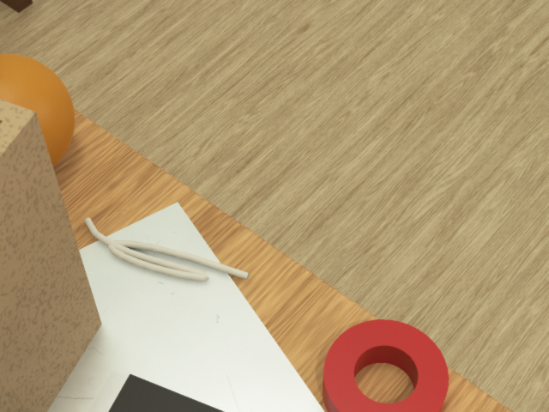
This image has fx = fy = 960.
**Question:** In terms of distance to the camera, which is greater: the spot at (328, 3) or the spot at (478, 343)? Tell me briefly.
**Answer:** It's the spot at (328, 3).

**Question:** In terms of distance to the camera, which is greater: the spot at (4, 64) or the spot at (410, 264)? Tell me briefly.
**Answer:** It's the spot at (410, 264).

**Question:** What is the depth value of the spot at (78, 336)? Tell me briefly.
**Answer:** I'd estimate 495 mm.

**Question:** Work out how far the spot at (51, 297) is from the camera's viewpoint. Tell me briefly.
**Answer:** Looks like 451 mm.

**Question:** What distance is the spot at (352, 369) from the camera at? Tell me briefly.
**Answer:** 482 mm or so.

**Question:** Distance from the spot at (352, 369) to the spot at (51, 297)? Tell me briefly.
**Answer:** Approximately 152 mm.

